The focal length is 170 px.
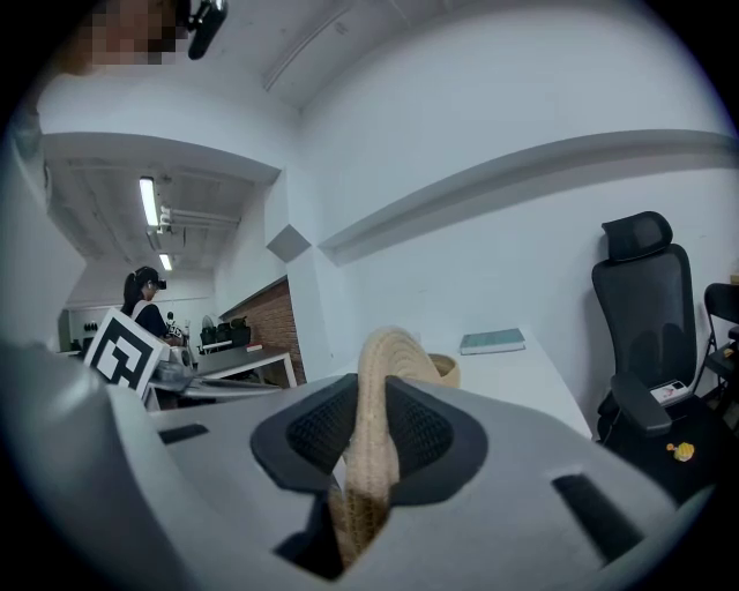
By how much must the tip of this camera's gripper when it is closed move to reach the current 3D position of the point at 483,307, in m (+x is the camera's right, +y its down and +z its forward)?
(0.533, 0.033, 0.617)

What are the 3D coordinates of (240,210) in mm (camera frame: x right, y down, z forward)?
(-2412, -1471, 2660)

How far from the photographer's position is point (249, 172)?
105.0 centimetres

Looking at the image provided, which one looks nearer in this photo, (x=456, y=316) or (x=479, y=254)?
(x=479, y=254)

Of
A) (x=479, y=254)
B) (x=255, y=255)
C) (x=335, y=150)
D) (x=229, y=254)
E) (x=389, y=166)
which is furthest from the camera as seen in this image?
(x=229, y=254)

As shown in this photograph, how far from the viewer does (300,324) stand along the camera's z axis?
128.8 centimetres

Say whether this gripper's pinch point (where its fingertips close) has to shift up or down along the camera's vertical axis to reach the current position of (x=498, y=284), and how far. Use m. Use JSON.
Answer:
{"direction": "up", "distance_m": 0.074}

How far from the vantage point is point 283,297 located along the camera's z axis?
6.173 feet

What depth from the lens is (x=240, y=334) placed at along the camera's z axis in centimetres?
231.4

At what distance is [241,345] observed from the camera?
2.304m

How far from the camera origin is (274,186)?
1202 mm

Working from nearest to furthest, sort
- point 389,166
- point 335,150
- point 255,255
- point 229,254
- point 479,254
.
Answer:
point 479,254, point 389,166, point 335,150, point 255,255, point 229,254

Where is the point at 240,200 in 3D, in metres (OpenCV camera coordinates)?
(-2.341, -1.616, 2.534)

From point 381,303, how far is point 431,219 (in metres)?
0.553

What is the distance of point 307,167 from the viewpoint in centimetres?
121.3

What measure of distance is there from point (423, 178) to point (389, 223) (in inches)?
13.53

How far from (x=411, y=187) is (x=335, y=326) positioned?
935 mm

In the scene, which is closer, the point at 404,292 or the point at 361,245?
the point at 404,292

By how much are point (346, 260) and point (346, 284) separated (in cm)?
17.2

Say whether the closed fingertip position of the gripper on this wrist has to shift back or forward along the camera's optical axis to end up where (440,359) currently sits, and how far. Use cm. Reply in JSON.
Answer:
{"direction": "forward", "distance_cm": 34.6}

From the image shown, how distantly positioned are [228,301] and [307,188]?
3732 millimetres

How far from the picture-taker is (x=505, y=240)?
650 mm

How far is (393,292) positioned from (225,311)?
15.355 feet

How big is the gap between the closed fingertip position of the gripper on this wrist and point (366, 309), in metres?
1.027

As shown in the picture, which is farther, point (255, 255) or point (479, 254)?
point (255, 255)

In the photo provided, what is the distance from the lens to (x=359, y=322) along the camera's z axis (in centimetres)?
116.8

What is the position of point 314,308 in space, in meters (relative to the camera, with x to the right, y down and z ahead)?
(-0.378, 0.134, 1.158)
